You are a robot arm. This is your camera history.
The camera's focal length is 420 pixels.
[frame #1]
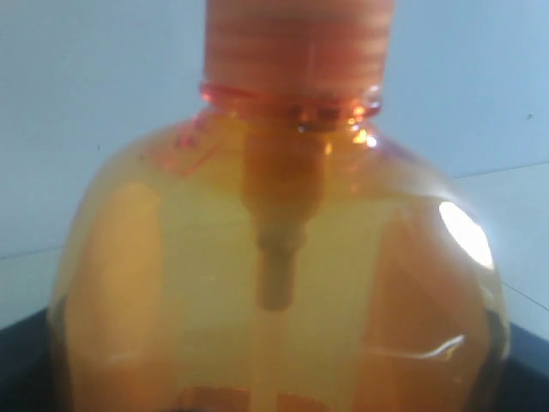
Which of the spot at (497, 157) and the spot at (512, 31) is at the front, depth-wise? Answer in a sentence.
That's the spot at (512, 31).
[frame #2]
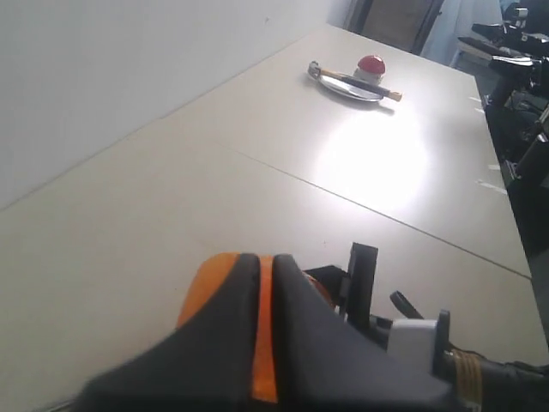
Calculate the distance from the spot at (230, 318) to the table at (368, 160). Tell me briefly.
Roughly 78.5 cm in a straight line.
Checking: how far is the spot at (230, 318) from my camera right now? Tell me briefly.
Maybe 8.0 cm.
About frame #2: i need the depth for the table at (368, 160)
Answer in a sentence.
It's roughly 83.5 cm from the lens.
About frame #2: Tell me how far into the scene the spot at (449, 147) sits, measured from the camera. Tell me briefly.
Roughly 98.1 cm.
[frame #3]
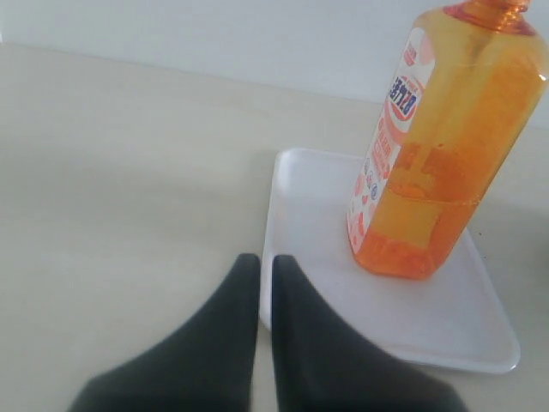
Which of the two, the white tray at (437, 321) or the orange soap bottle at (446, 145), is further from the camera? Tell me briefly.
Probably the white tray.
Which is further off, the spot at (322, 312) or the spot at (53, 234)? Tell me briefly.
The spot at (53, 234), by depth.
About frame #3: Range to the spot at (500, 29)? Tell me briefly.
Close to 26.2 cm.
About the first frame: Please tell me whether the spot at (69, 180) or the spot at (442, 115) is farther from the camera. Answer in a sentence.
That would be the spot at (442, 115).
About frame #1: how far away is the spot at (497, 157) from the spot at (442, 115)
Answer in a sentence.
My estimate is 22.9 cm.
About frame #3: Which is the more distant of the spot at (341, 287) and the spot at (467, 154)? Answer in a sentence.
It would be the spot at (341, 287).
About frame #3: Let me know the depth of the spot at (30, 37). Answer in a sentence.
The camera is 68.0 cm from the spot at (30, 37).
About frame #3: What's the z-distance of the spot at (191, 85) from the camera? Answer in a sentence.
It's roughly 65.2 cm from the lens.
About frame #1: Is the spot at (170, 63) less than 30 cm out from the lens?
no
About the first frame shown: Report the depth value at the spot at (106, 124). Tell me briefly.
About 36.6 cm from the camera.
